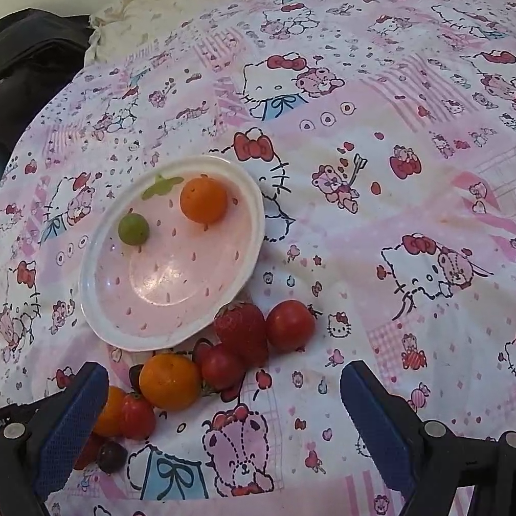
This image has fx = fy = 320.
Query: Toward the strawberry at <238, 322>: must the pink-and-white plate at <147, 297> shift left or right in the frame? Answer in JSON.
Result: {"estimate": "right"}
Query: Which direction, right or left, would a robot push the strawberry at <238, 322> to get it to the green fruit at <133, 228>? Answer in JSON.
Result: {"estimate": "left"}
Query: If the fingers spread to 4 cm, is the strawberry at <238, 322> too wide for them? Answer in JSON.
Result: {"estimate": false}
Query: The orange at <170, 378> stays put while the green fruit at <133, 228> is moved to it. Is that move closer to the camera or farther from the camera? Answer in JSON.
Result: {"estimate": "closer"}
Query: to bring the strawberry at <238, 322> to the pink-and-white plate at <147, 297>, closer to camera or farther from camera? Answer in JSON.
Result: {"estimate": "farther"}
